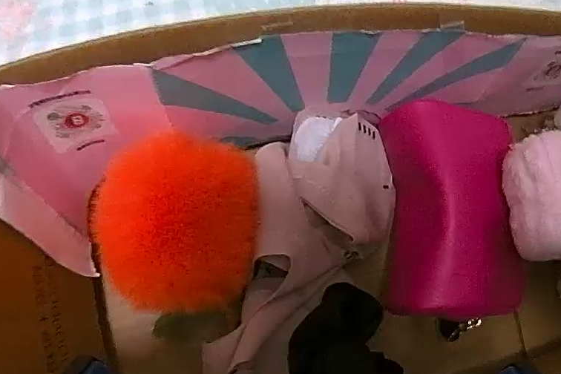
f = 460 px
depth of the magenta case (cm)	17.7
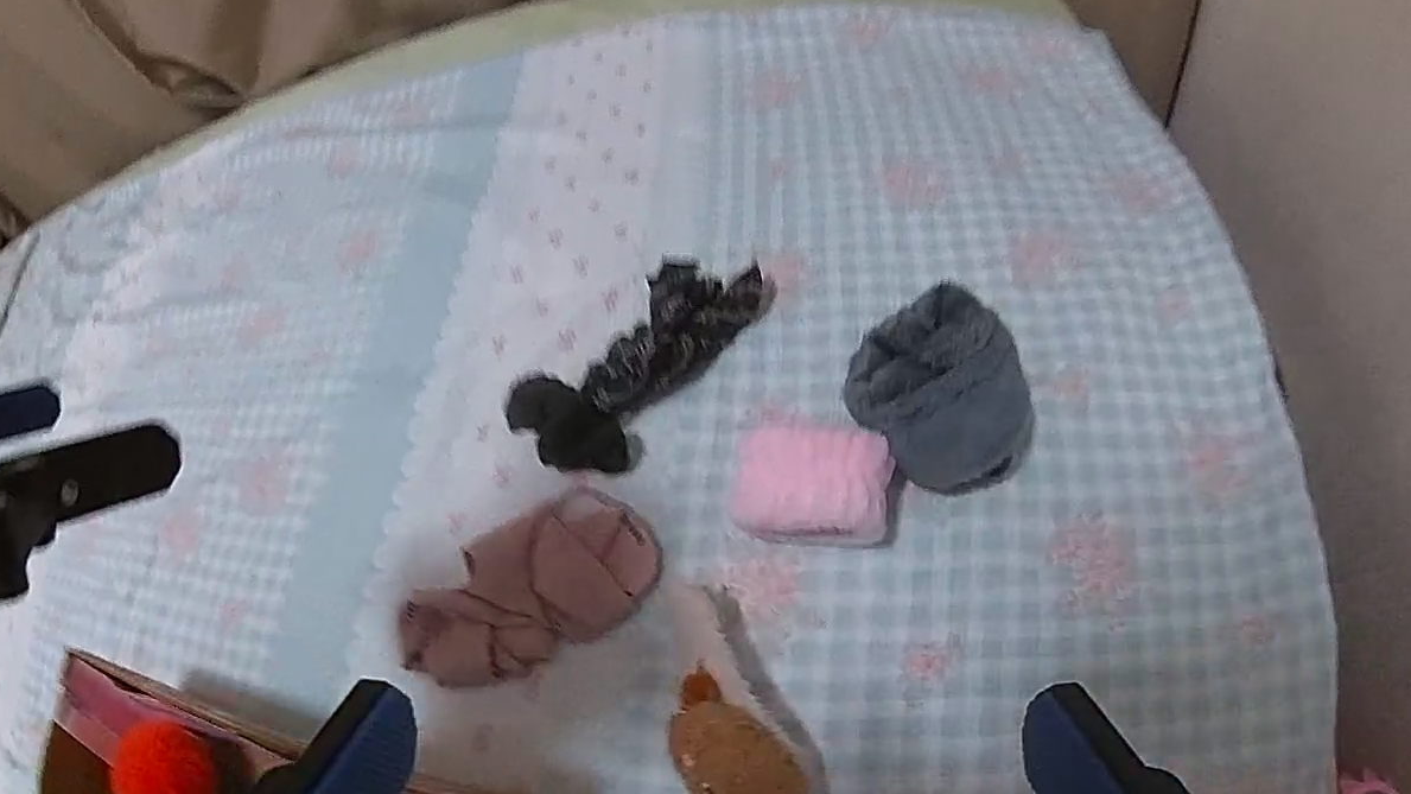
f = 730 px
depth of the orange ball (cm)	29.4
